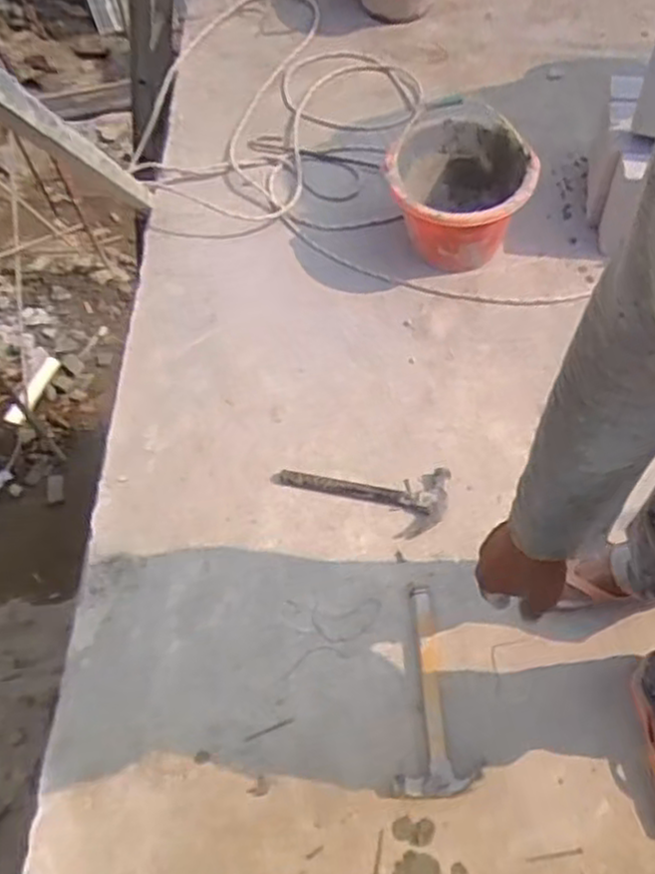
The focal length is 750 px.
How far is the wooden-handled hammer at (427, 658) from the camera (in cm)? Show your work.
Opposite edges: (427, 586), (409, 798)
Real span across the view ~ 31.4 cm
Span in pixels = sqrt((427 - 409)**2 + (798 - 586)**2) = 213 px
Depth = focal length * real span / span in pixels = 750 * 31.4 / 213 = 110.6 cm
